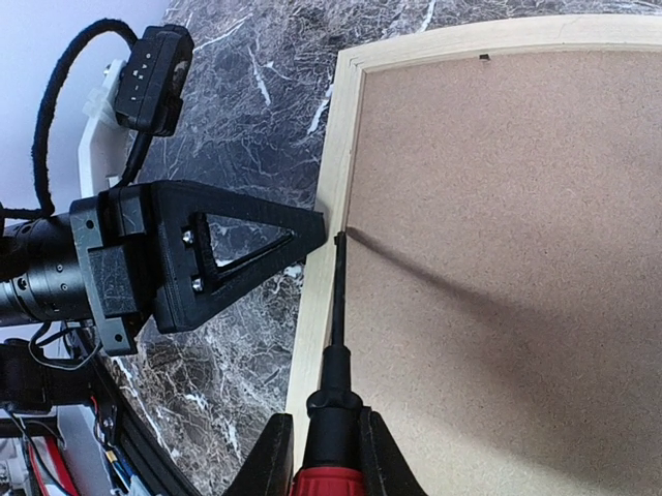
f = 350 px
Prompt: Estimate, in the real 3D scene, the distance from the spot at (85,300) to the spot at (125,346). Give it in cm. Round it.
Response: Around 4 centimetres.

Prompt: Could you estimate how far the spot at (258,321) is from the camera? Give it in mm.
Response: Maybe 224 millimetres.

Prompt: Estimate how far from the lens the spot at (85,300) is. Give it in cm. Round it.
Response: Approximately 14 centimetres.

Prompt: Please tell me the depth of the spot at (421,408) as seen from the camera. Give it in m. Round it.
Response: About 0.14 metres.

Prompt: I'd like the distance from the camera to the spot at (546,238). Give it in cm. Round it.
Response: The depth is 12 centimetres.

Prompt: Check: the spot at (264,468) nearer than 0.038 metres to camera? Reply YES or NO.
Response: NO

